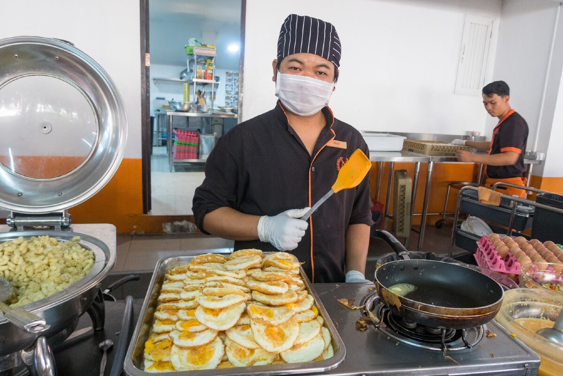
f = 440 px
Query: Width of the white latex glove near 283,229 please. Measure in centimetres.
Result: Best guess: 10.4 cm.
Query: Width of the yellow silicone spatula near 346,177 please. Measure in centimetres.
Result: Best guess: 5.6 cm.
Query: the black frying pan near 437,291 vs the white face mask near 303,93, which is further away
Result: That's the white face mask.
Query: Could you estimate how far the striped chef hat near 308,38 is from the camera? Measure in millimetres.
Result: Roughly 1327 mm.
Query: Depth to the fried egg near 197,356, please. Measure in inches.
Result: 30.3 in, roughly.
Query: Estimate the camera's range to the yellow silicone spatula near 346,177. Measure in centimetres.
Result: Depth: 114.3 cm.
